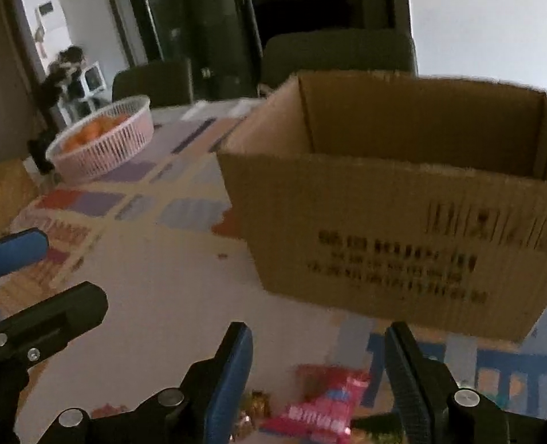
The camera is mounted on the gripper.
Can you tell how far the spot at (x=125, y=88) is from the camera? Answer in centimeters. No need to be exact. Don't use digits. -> Ninety-seven centimetres
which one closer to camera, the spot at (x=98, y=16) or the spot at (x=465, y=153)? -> The spot at (x=465, y=153)
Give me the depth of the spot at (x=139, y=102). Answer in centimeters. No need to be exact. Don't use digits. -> Seventy-three centimetres
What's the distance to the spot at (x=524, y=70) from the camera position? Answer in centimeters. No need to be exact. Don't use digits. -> One hundred centimetres
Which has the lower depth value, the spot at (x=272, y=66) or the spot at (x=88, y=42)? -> The spot at (x=272, y=66)
